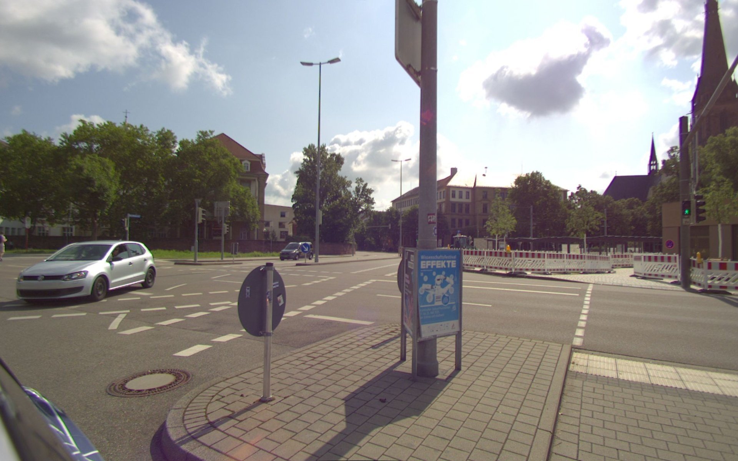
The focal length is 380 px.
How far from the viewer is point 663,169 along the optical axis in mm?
68499

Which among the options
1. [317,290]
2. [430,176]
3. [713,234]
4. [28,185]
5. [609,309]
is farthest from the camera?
[28,185]

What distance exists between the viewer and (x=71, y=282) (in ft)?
29.3

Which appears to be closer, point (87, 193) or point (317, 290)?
point (317, 290)

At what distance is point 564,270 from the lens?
1986 cm

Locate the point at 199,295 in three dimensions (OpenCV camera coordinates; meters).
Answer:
(-4.41, 1.73, 10.33)

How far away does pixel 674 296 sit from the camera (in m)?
10.5

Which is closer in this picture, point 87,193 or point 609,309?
point 609,309

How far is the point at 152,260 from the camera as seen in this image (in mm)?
11760

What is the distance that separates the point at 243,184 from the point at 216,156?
17209 mm

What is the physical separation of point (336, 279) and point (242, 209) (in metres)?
51.2

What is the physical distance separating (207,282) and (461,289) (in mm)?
8712

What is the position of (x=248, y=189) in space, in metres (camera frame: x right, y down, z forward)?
(-22.76, -7.73, 76.09)

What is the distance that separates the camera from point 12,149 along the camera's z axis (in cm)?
5316

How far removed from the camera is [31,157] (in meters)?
57.5

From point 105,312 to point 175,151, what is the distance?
6073 cm

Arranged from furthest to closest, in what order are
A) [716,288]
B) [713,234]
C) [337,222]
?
[337,222]
[713,234]
[716,288]

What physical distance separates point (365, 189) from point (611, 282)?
64.8m

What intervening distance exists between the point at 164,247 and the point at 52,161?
63.5 ft

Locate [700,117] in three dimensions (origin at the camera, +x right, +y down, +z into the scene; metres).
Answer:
(10.35, -3.32, 11.76)

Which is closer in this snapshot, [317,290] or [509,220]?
[317,290]

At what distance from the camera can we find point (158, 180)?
57160 mm

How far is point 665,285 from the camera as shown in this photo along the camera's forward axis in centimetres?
1458
